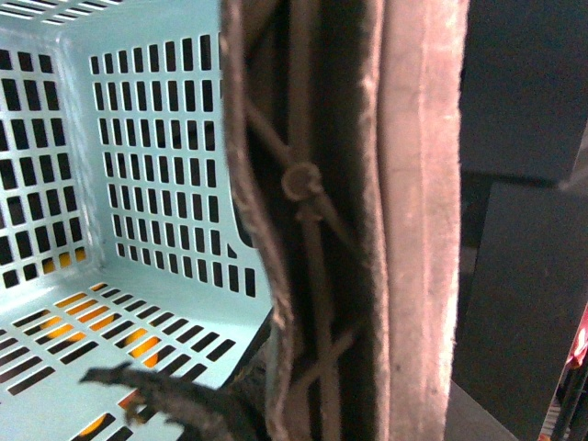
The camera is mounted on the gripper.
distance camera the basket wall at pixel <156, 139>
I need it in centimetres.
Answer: 29.6
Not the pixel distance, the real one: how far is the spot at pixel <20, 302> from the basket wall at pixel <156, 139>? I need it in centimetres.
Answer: 17.4
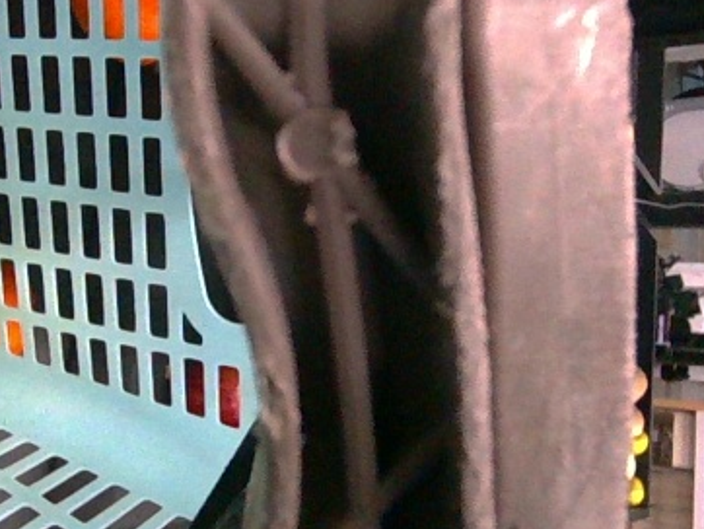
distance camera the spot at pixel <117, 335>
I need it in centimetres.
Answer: 29.6
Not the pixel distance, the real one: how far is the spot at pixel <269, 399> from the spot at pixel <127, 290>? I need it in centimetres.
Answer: 22.8
